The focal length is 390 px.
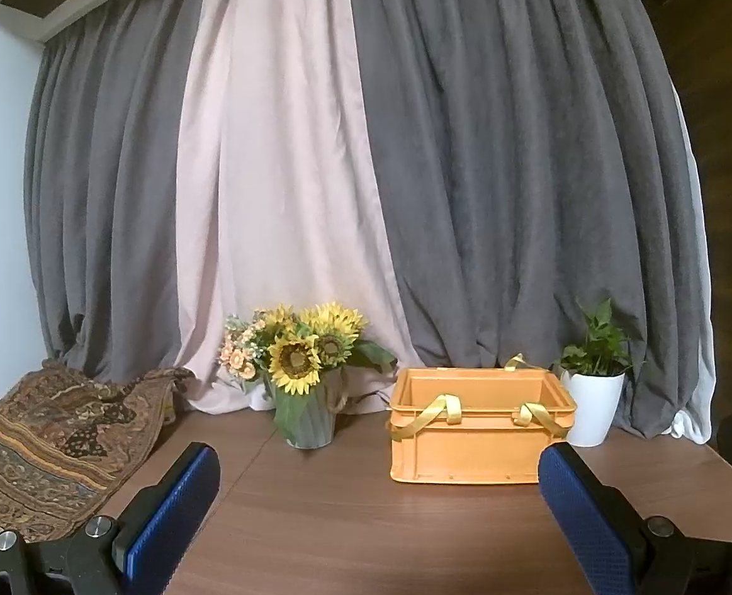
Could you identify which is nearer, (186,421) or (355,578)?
(355,578)

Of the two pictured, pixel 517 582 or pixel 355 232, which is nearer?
pixel 517 582

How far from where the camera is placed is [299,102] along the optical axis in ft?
2.416

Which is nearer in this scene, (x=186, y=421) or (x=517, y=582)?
(x=517, y=582)

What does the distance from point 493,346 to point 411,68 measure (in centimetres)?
60.7

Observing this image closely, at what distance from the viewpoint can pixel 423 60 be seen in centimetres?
67.0

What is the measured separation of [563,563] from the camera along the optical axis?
0.354 meters

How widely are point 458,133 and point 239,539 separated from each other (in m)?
0.788

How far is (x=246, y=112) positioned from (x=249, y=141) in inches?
2.68

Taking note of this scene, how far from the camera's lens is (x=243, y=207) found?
2.536ft

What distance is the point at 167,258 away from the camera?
853 millimetres

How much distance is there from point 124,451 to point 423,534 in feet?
1.968

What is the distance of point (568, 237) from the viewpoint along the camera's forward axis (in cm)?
74.0

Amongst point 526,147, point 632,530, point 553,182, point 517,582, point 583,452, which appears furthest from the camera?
point 553,182

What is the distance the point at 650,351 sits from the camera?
0.644 m

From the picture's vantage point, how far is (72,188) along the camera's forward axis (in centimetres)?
81.5

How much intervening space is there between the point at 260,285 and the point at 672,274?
0.824 m

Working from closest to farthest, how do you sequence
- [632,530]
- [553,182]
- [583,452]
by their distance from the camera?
[632,530], [583,452], [553,182]

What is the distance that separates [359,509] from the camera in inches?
20.20

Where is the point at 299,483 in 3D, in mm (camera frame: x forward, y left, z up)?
(581, 112, -306)

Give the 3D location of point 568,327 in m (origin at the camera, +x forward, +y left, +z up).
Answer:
(0.784, -0.455, -0.059)

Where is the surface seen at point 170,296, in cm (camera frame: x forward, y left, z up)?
(88.3, 49.0, 1.2)

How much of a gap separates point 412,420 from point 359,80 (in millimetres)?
709
